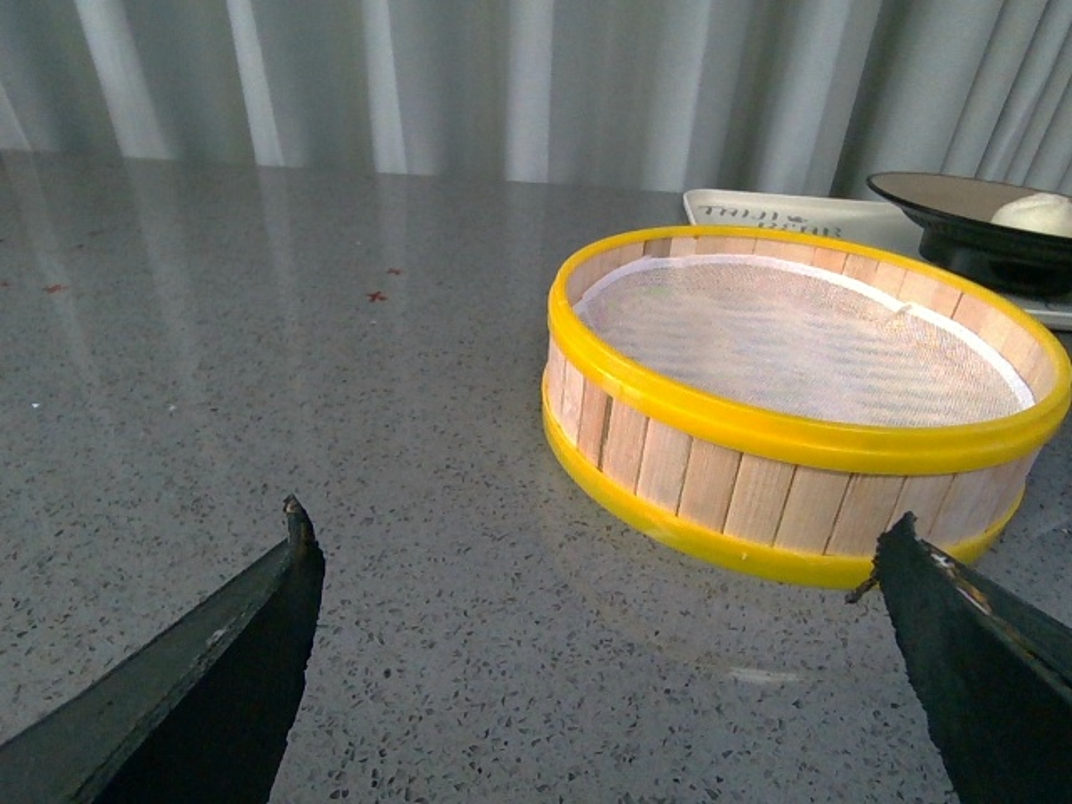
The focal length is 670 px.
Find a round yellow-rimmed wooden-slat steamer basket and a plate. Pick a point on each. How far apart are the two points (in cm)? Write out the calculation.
Round yellow-rimmed wooden-slat steamer basket: pixel (776, 494), depth: about 22.6 cm
Plate: pixel (1002, 258), depth: about 43.1 cm
Gap across the image: about 25.7 cm
Depth gap = 43.1 - 22.6 = 20.5 cm
Total distance = sqrt(gap across the image^2 + depth gap^2) = sqrt(25.7^2 + 20.5^2) = 32.9 cm
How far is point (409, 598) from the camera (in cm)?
22.7
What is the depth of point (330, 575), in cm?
23.5
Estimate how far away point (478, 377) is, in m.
0.360
